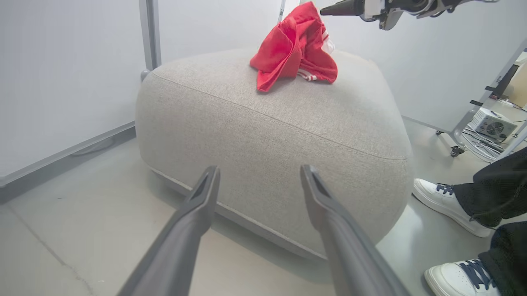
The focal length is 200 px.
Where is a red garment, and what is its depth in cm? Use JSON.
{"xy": [290, 56], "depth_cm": 33.4}
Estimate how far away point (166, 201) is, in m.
0.552
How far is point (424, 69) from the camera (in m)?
1.103
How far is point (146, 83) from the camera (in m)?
0.399
